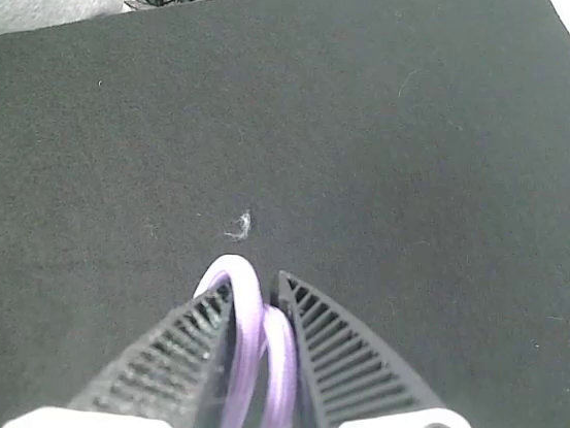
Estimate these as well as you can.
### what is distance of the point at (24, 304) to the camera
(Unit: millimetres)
About 270 millimetres.

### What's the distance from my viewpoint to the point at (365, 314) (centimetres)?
About 27.4 centimetres.

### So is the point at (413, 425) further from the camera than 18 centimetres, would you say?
Nope.

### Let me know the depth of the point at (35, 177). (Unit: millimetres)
About 289 millimetres.

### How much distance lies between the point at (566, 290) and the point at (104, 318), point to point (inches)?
About 10.8 inches.

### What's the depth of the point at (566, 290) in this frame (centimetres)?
About 28.2 centimetres.

